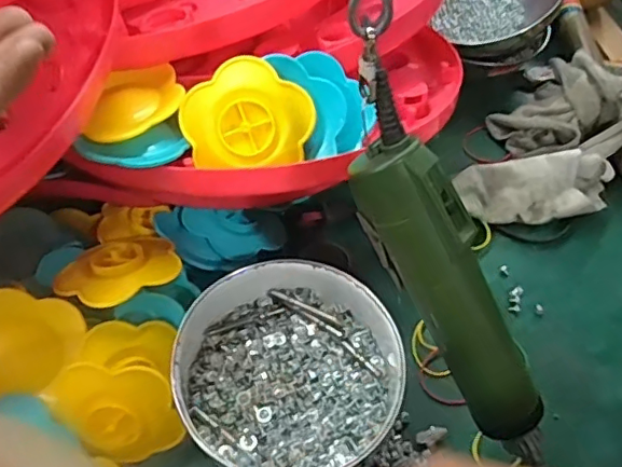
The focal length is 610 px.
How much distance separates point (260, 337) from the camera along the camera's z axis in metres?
0.431

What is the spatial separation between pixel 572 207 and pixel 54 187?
0.407 metres

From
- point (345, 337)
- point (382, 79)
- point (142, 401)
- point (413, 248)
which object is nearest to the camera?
point (382, 79)

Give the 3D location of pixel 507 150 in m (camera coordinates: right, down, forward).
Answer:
(0.178, -0.075, 0.549)

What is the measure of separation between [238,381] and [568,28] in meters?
0.461

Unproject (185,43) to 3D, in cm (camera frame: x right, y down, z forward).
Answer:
(-8.3, -12.5, 40.4)

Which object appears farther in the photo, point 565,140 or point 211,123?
point 565,140

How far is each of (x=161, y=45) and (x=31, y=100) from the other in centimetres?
9.4

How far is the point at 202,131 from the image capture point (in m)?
0.371

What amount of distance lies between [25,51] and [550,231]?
0.408m

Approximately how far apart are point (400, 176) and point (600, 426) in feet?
0.827

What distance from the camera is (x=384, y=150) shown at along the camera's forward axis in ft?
0.991

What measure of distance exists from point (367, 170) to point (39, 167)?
181 millimetres

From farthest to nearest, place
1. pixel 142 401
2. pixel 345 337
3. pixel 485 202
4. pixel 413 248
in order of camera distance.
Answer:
pixel 485 202, pixel 345 337, pixel 142 401, pixel 413 248

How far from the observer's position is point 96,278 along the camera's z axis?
387mm

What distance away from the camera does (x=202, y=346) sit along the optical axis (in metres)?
0.418

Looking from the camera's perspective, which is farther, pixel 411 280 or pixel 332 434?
pixel 332 434

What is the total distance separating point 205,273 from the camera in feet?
1.433

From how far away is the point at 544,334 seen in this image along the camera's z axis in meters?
0.454

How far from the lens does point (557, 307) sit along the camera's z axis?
468 mm

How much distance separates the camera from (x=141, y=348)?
1.258 feet

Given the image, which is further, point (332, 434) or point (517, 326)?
point (517, 326)

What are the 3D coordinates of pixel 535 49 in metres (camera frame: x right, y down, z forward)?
(0.218, -0.179, 0.591)
